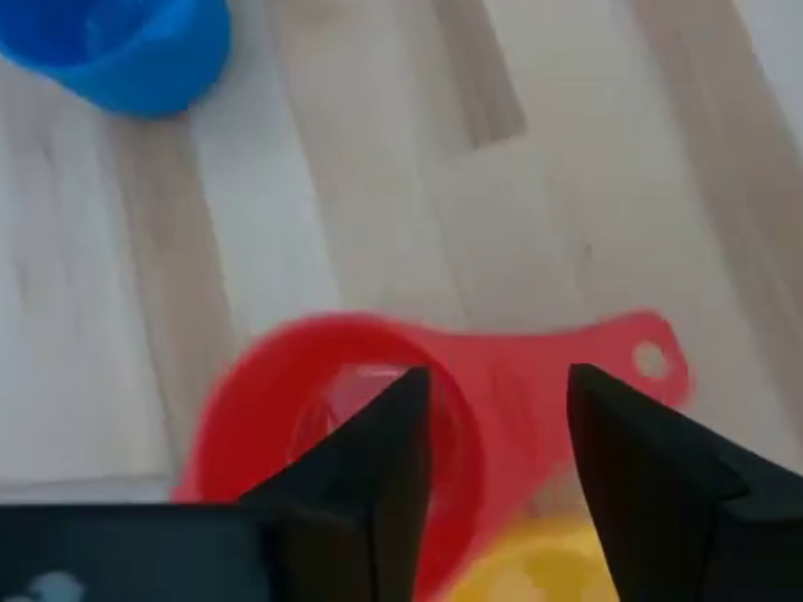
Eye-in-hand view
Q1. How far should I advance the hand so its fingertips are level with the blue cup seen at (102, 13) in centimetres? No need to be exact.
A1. 16 centimetres

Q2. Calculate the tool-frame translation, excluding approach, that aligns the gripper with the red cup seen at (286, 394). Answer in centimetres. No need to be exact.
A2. Left: 6 centimetres, down: 4 centimetres

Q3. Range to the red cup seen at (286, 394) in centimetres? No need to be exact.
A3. 19 centimetres

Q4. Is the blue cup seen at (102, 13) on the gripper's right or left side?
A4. Left

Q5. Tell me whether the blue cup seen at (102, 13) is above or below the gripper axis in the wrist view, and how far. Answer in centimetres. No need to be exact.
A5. Up: 8 centimetres

